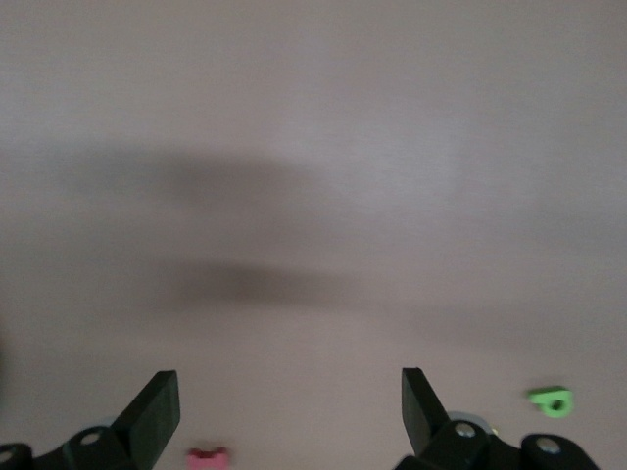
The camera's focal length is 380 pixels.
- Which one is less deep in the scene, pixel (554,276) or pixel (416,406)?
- Pixel (416,406)
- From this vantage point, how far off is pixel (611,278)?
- 30 cm
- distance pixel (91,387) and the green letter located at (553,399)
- 38 cm
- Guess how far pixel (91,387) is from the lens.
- 30 cm
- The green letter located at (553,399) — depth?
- 31 cm
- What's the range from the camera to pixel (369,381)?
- 31 cm
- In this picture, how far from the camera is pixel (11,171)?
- 27 cm
